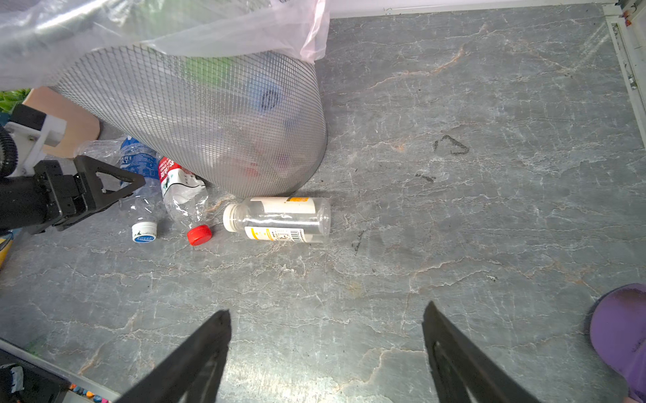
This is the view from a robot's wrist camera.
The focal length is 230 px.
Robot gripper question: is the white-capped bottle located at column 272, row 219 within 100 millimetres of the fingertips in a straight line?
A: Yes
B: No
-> B
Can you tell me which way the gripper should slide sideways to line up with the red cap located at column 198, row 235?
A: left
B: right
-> A
